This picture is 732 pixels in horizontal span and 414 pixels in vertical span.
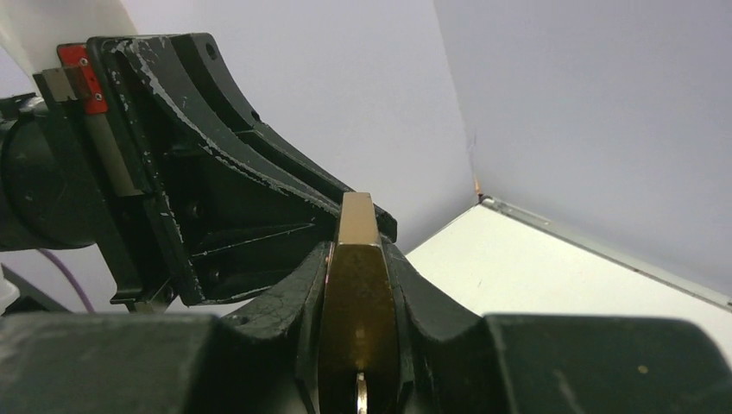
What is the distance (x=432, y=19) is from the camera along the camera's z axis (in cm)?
76.8

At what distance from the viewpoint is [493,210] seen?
2.881 ft

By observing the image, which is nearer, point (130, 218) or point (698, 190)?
point (130, 218)

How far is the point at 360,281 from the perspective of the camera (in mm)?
91

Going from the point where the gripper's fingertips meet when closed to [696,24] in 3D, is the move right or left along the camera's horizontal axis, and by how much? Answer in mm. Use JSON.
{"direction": "right", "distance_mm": 392}

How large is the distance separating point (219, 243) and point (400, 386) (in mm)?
82

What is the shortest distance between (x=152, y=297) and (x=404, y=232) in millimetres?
816

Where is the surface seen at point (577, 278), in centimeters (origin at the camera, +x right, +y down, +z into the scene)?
(37.4, 12.5, 65.1)

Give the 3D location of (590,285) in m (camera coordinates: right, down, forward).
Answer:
(0.384, 0.135, 0.630)

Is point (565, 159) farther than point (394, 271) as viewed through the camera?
Yes

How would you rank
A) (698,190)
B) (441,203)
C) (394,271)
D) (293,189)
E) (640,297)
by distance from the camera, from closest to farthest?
(394,271)
(293,189)
(698,190)
(640,297)
(441,203)

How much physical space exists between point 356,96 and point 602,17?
0.417m

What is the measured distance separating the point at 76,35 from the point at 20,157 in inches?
1.91

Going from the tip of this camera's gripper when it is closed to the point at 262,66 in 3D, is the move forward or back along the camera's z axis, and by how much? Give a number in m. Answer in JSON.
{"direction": "forward", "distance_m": 0.487}

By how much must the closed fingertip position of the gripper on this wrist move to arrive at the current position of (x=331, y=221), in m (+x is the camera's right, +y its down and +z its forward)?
(-0.009, -0.013, -0.013)

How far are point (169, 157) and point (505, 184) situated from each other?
87.2cm

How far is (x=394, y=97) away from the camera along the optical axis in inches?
30.90

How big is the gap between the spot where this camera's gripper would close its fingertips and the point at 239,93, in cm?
7.9

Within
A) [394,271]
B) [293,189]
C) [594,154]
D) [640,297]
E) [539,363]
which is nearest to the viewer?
[539,363]

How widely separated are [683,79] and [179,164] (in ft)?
1.981

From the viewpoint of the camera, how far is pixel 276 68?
0.649 m

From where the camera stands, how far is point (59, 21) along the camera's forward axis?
9.5cm

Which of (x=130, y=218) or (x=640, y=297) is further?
(x=640, y=297)

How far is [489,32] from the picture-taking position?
0.687 metres

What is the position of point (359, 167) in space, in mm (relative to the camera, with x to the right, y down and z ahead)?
(-8, -83, 800)

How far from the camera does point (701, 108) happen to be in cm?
47.4

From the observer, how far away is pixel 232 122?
0.140 m
